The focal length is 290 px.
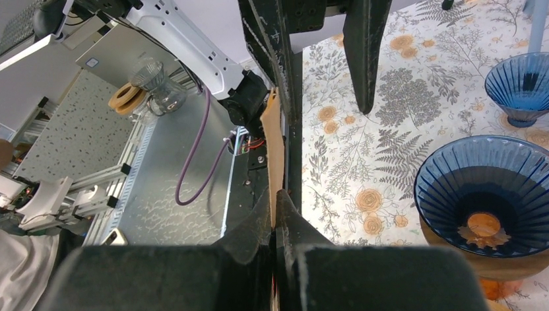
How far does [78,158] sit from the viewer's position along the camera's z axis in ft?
6.622

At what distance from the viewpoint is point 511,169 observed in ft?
0.732

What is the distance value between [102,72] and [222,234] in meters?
0.783

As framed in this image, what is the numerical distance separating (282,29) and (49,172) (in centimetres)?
223.8

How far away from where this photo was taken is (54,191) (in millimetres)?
890

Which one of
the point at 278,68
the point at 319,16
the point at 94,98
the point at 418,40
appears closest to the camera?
the point at 278,68

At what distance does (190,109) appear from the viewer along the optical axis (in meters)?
0.866

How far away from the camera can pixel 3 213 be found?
2.973 feet

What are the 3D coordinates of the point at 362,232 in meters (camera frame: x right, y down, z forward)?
(0.132, 0.115, 0.423)

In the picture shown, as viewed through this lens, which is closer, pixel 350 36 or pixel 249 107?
pixel 350 36

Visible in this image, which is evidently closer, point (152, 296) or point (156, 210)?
point (152, 296)

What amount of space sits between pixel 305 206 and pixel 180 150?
16.80 inches

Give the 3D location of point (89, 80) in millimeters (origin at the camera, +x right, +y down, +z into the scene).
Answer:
(-1458, -587, 2249)

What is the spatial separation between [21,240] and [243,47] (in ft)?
3.008

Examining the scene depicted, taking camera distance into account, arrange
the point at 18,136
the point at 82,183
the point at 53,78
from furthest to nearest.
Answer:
1. the point at 53,78
2. the point at 18,136
3. the point at 82,183

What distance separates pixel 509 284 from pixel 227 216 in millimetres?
433

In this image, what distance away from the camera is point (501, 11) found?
520 mm

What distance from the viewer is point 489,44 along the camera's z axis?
1.623 ft

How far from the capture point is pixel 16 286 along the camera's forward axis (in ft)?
2.542

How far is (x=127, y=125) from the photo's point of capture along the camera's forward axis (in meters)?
2.428

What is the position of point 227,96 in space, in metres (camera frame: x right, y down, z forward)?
(-0.085, -0.107, 0.515)

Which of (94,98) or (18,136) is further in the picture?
(94,98)

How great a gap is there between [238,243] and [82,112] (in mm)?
2530
